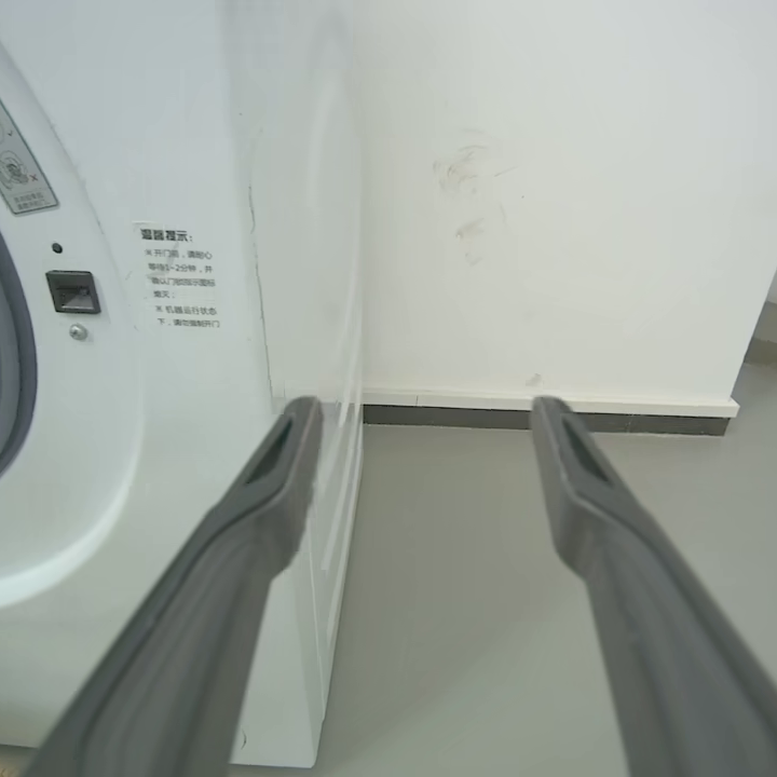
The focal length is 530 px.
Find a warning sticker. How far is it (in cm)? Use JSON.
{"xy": [179, 289], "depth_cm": 24.9}
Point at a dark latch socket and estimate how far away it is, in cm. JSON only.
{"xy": [69, 284], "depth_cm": 26.9}
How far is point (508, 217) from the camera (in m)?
0.85
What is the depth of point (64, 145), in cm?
21.8
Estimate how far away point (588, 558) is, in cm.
8.5
